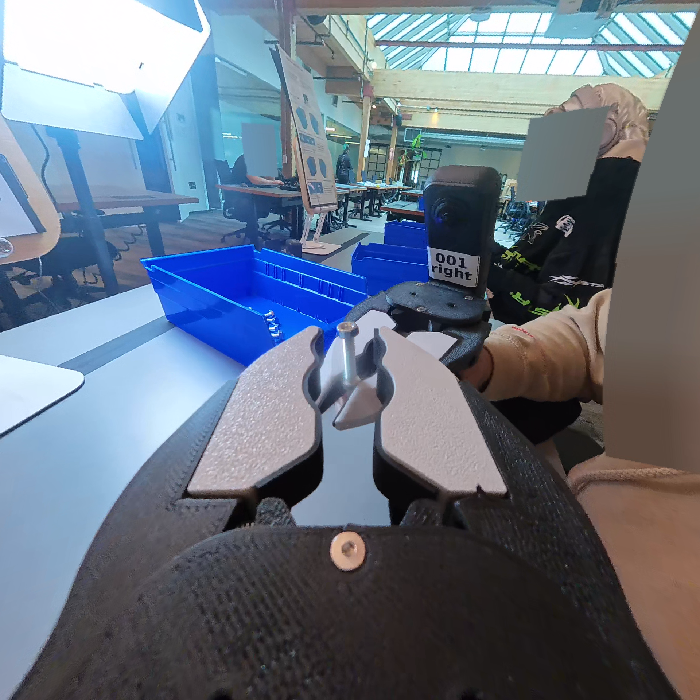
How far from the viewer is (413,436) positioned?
0.076 meters

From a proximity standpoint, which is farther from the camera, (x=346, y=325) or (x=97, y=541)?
(x=346, y=325)

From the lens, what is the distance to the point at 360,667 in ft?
0.126

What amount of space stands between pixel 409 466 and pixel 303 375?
0.044 m

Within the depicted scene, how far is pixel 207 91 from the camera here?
4898 mm

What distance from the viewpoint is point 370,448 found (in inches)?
12.13

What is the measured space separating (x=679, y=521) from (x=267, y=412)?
0.261m

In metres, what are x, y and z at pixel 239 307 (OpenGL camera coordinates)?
(-0.129, 0.049, -0.345)

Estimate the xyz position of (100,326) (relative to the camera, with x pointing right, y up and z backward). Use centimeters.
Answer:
(-39.7, 3.7, -46.7)

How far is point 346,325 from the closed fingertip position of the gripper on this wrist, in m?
0.004

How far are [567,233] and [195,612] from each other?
102.2cm

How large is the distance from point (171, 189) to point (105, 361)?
5426mm

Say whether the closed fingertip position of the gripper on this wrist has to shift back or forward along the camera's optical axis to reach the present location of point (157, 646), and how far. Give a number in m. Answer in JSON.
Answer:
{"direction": "back", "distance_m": 0.105}

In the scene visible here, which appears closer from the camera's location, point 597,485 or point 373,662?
point 373,662

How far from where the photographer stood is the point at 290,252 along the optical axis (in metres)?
1.010

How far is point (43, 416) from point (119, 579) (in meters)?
0.380

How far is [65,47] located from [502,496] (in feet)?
2.410

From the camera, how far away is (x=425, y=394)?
89 mm

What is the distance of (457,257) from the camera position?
0.214 metres

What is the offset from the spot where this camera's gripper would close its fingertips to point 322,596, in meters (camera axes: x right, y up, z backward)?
(-0.004, -0.046, 0.100)

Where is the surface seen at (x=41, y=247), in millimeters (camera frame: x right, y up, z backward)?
(-328, 109, -312)

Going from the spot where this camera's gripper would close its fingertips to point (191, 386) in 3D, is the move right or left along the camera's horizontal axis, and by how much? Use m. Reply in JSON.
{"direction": "left", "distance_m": 0.197}

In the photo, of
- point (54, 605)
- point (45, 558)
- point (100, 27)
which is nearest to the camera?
point (54, 605)

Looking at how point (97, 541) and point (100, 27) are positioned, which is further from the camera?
point (100, 27)

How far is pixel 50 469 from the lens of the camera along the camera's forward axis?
0.256m

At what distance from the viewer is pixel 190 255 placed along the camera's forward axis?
50.5 centimetres

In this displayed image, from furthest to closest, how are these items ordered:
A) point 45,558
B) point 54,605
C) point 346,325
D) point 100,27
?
point 100,27 > point 45,558 > point 54,605 > point 346,325
